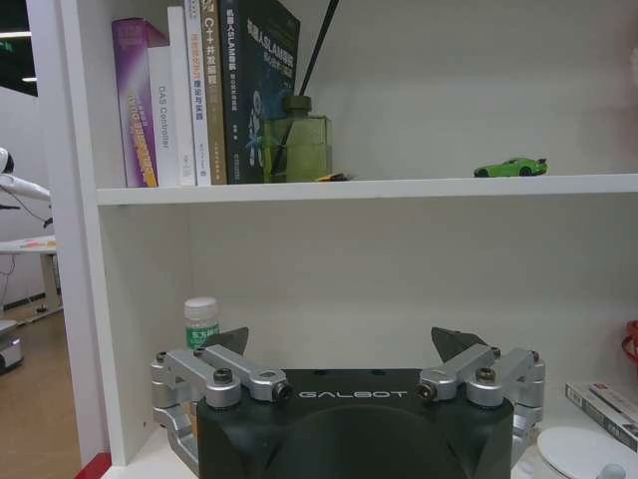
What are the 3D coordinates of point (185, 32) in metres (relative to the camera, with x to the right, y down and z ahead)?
(-0.157, -0.249, 0.456)

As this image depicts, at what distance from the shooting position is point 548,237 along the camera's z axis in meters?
0.627

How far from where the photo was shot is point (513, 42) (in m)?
0.593

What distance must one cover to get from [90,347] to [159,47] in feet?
1.829

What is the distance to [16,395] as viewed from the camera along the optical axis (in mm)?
2134

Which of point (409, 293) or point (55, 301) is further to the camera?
point (55, 301)

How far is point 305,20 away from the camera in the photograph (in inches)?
24.18

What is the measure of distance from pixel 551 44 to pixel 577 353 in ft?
1.623

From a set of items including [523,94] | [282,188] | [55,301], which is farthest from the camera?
[55,301]

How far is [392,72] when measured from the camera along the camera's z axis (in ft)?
2.019

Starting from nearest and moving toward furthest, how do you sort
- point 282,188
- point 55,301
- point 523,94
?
1. point 282,188
2. point 523,94
3. point 55,301

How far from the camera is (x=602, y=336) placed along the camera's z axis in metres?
0.642

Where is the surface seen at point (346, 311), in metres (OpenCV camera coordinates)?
(0.045, 0.114, 0.676)

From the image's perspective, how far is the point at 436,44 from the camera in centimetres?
60.3

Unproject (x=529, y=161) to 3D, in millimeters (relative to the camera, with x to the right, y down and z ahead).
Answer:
(245, -98, 455)

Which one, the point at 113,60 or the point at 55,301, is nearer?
the point at 113,60

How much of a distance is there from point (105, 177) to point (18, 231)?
4015mm

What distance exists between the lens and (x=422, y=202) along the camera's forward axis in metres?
0.636

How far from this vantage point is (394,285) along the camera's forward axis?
0.662 m

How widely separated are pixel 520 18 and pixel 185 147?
1.734 ft

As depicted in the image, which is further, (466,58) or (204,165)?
(466,58)

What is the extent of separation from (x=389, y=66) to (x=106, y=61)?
39.8 centimetres

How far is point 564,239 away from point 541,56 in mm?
286
